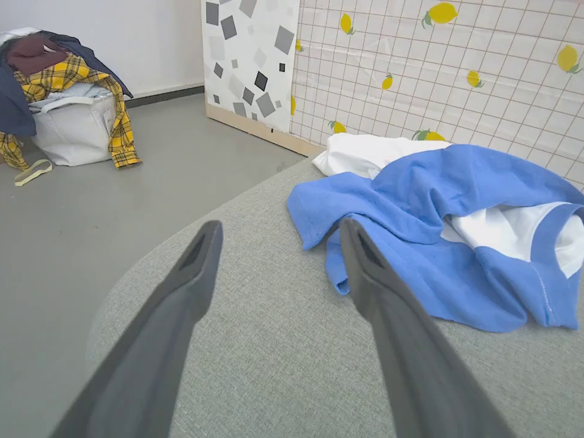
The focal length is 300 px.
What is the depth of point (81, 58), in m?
1.00
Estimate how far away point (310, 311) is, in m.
0.23
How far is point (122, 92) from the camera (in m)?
1.09
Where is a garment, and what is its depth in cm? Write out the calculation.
Pixel: (429, 243)
Edge pixels: (293, 188), (582, 265)
Apparent span = sqrt((582 - 293)^2 + (265 - 188)^2) = 299 px
Real span: about 26.1 cm
Distance from the camera = focal length * real span / apparent span = 300 * 26.1 / 299 = 26.2 cm
